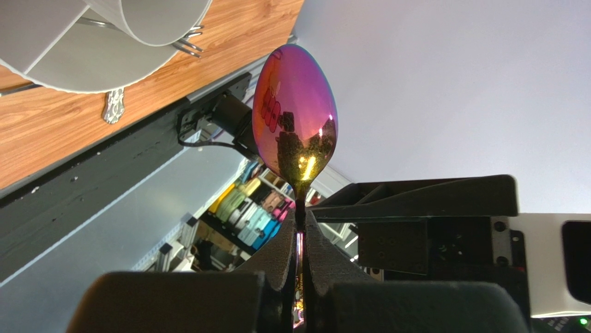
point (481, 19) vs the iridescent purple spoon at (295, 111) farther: point (481, 19)
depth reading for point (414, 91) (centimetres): 69
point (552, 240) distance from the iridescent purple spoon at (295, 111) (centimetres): 17
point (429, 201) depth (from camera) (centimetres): 17
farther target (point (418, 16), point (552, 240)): point (418, 16)
